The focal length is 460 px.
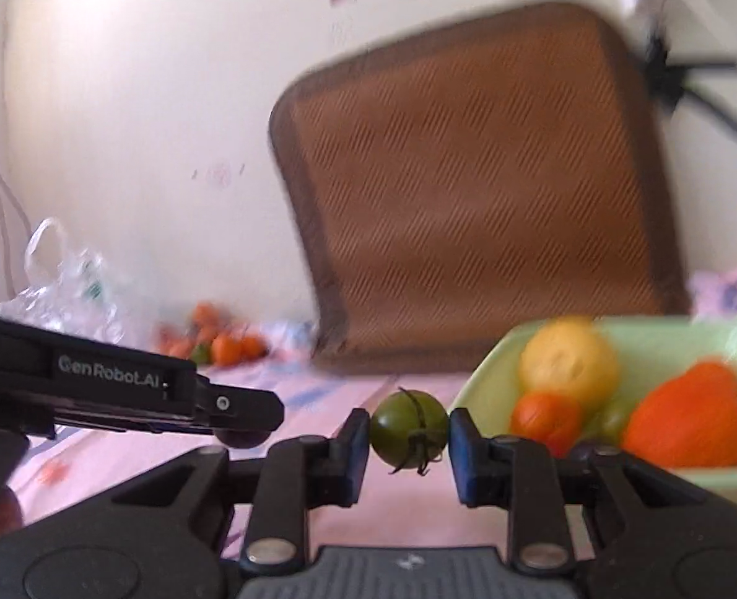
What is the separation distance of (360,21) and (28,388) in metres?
0.46

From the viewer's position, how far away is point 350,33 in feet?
1.41

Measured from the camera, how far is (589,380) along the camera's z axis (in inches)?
8.99

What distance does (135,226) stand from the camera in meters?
0.60

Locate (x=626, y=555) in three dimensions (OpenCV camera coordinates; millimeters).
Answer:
(35, 36, 49)

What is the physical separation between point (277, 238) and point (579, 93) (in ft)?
1.18

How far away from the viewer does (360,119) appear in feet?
1.44

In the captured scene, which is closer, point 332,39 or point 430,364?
point 430,364

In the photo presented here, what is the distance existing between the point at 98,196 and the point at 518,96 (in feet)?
1.99

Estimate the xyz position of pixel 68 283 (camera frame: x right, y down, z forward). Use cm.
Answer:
(-40.3, -2.4, 52.5)

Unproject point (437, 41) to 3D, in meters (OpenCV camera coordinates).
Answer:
(0.061, -0.247, 0.391)

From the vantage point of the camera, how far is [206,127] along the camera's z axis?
0.52m

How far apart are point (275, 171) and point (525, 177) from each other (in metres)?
0.27

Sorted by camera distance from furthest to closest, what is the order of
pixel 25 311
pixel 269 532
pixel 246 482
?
pixel 25 311 → pixel 246 482 → pixel 269 532

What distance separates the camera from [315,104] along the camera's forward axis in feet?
1.48

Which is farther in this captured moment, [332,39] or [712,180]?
[332,39]

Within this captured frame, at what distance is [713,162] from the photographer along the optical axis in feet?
1.11

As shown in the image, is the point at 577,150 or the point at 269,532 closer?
the point at 269,532

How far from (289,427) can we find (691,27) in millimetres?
511

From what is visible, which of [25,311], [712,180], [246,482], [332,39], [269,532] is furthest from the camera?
[25,311]

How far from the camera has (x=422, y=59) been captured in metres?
0.40

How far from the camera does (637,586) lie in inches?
1.69

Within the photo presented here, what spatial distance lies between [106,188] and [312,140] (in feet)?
1.21
